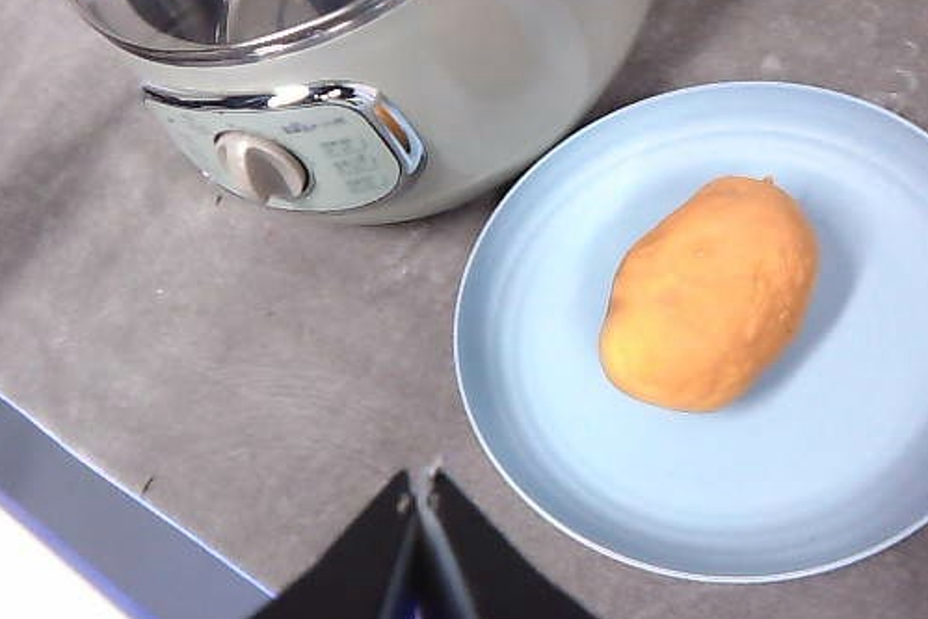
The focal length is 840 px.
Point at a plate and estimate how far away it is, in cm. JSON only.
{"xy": [908, 445], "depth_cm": 28.8}
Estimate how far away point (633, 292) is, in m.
0.291
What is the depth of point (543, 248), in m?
0.366
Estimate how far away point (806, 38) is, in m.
0.371
